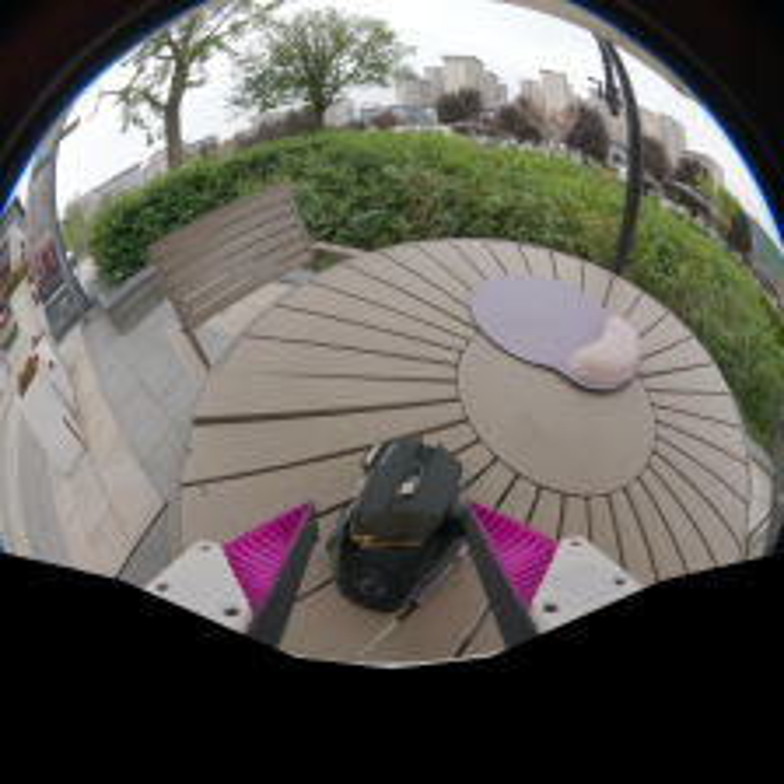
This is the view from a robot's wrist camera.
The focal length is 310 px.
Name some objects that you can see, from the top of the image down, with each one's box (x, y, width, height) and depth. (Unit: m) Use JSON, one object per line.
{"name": "brown wooden chair", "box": [147, 186, 213, 182], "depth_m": 0.707}
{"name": "purple mouse pad", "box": [472, 273, 168, 115], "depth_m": 0.359}

